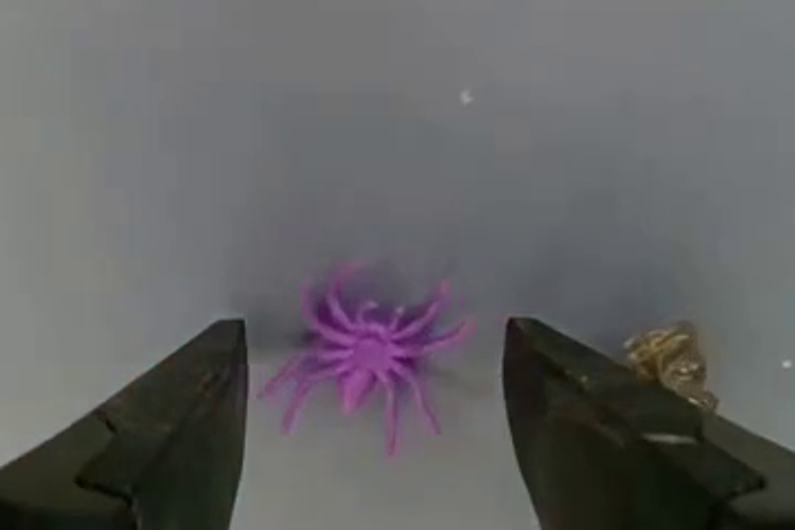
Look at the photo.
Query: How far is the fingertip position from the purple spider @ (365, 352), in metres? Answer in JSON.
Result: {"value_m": 0.003}
